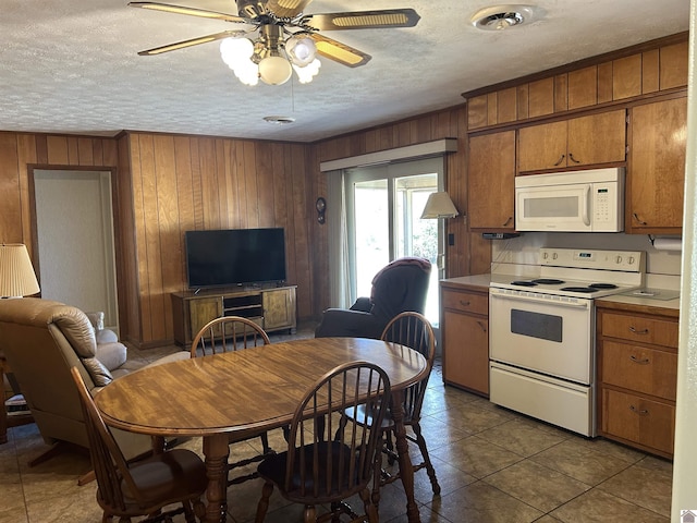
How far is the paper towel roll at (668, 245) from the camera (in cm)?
328.1
